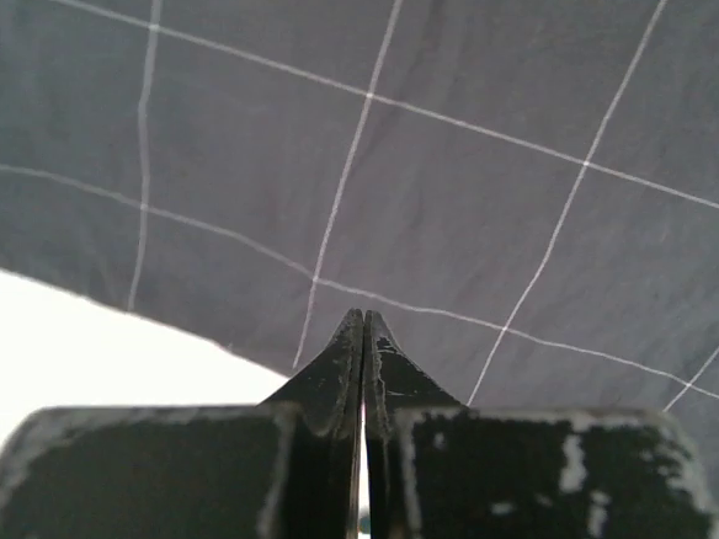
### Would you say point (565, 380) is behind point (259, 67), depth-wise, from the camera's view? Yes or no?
Yes.

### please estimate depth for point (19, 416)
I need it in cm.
Approximately 33.4 centimetres.

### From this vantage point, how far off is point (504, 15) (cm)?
Approximately 18.2 centimetres.

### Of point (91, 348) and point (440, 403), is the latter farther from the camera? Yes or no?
No.

